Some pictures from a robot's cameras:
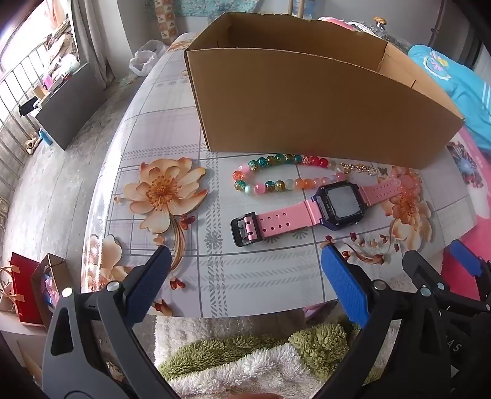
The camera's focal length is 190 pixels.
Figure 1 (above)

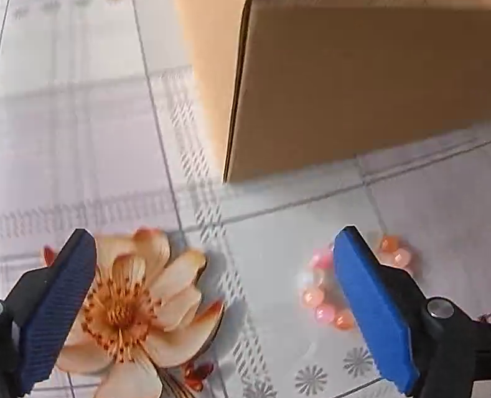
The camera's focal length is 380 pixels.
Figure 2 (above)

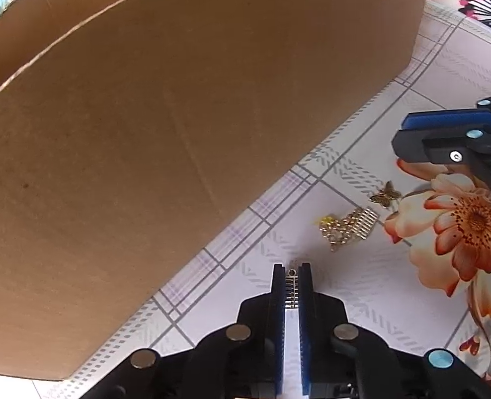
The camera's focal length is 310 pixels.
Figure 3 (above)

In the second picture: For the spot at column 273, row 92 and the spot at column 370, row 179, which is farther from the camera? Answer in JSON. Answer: {"answer": "spot at column 370, row 179"}
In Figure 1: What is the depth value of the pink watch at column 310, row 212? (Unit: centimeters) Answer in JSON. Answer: {"answer_cm": 15}
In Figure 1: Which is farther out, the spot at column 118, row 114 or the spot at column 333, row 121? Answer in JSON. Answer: {"answer": "spot at column 118, row 114"}
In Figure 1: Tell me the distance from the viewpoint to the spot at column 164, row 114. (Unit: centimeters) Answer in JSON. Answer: {"answer_cm": 23}
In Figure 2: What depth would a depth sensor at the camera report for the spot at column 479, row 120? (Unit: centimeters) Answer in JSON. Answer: {"answer_cm": 22}
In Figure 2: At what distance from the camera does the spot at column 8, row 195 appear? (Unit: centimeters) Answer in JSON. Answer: {"answer_cm": 17}
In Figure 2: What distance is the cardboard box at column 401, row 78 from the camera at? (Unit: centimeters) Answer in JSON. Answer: {"answer_cm": 14}
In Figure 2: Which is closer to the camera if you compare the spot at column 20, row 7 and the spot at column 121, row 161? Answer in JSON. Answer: {"answer": "spot at column 121, row 161"}
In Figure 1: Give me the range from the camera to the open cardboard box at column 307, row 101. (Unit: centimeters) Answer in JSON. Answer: {"answer_cm": 13}
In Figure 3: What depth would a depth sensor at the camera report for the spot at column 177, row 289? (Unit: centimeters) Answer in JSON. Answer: {"answer_cm": 14}
